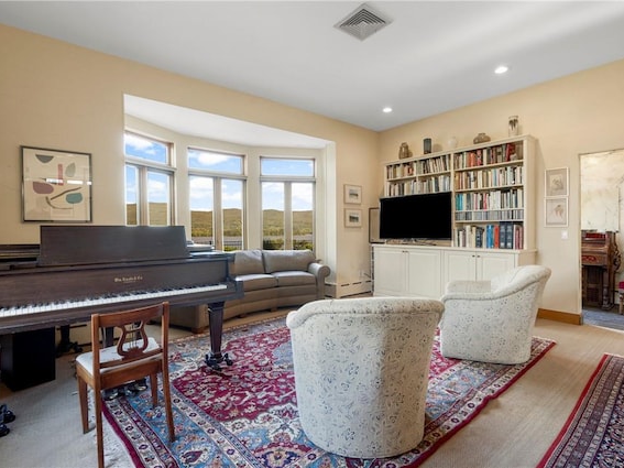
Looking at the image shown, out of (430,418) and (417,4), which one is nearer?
(430,418)

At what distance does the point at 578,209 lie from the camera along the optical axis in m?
4.06

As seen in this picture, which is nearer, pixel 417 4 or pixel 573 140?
pixel 417 4

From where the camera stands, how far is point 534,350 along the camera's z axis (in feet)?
10.7

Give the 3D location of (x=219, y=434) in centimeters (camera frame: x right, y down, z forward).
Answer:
(-55, 119, 197)

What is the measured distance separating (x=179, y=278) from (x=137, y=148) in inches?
113

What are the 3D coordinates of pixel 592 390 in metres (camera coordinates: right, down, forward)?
(2.09, 1.16, 2.44)

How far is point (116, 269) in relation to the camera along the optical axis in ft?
8.08

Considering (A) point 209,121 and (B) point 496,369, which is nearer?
(B) point 496,369

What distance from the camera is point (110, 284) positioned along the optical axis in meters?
2.44

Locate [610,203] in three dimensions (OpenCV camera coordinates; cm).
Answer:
(473, -49, 520)

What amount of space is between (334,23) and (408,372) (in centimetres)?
292

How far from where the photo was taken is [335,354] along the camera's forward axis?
1673 mm

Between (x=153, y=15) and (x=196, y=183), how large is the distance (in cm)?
298

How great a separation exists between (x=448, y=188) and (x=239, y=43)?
11.7ft

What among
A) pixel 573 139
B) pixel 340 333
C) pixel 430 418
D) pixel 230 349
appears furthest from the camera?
pixel 573 139

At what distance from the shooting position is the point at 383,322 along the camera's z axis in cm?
157

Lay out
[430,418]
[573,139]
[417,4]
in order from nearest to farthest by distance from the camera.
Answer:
[430,418]
[417,4]
[573,139]

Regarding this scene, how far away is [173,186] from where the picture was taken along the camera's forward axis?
5.31 m

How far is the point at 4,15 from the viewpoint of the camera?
9.47 ft

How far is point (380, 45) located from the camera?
336 cm

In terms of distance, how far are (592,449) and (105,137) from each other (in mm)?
4671

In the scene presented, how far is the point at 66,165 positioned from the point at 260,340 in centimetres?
264
